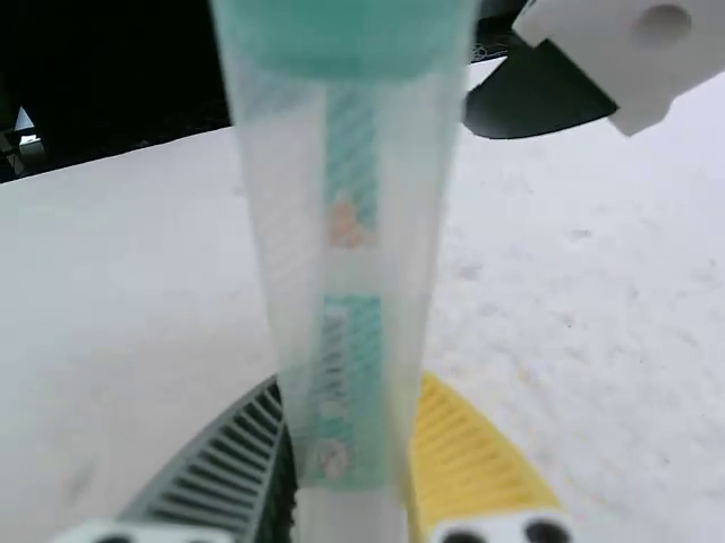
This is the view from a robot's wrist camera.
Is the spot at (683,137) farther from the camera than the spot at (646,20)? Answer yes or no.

Yes

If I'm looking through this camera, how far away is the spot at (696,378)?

263 mm

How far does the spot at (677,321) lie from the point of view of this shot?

290 mm

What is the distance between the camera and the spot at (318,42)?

99 mm

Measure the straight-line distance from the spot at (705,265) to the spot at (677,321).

58 mm

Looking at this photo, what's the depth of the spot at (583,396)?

259 mm

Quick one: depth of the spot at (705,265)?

321 mm

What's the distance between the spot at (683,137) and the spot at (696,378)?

257 mm

